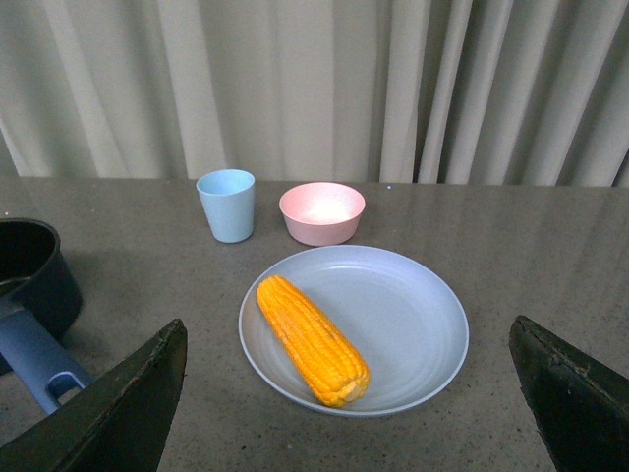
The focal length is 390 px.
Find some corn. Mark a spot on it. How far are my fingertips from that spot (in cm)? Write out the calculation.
Where the fingertips would meet: at (345, 328), depth ~ 10.0 cm
Corn: at (335, 371), depth ~ 31.3 cm
Ahead = object depth - fingertip depth = 31.3 - 10.0 = 21.3 cm
Right of the fingertips ~ 0.9 cm
Down from the fingertips ~ 8.2 cm
Total distance = sqrt(ahead**2 + right**2 + down**2) = sqrt(21.3**2 + 0.9**2 + 8.2**2) = 22.8 cm
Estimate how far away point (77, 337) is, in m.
0.403
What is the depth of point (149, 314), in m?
0.431
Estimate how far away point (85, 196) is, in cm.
66.4
